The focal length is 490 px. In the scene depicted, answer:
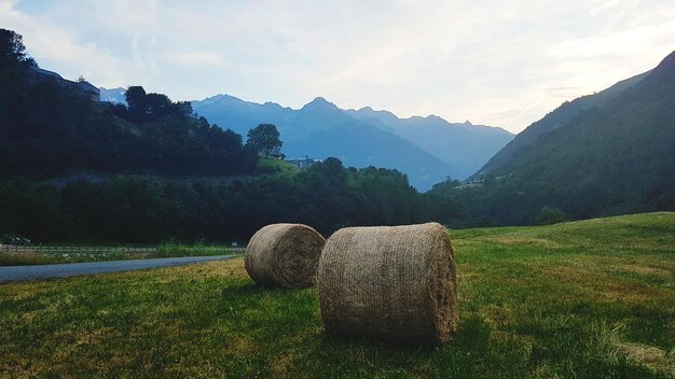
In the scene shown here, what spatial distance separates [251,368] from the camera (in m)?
8.38

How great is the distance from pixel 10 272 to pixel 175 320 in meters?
23.7

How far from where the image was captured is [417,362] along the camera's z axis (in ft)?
27.8

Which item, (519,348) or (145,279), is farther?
(145,279)

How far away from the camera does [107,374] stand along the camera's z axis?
27.7 feet

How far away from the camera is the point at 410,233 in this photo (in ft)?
33.9

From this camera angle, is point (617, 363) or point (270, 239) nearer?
point (617, 363)

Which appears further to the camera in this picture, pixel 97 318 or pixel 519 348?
pixel 97 318

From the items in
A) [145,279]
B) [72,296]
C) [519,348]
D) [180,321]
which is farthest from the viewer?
[145,279]

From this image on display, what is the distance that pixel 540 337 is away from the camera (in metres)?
9.66

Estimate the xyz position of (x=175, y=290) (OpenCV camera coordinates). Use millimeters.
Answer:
(-5643, 3506, 17156)

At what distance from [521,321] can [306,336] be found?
15.6 feet

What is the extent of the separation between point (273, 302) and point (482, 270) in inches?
381

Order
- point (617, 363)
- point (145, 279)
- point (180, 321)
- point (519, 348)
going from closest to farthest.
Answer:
point (617, 363)
point (519, 348)
point (180, 321)
point (145, 279)

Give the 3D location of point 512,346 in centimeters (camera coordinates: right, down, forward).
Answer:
(321, 287, 904)

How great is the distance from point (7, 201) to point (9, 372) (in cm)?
8556

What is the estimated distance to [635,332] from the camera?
9898mm

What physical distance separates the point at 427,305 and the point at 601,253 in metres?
22.9

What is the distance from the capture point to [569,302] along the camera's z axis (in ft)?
42.7

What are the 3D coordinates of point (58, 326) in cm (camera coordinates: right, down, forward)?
(-673, 332, 1191)

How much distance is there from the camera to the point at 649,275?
18.9 m

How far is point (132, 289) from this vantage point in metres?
18.0

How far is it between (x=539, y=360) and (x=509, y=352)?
0.54 metres
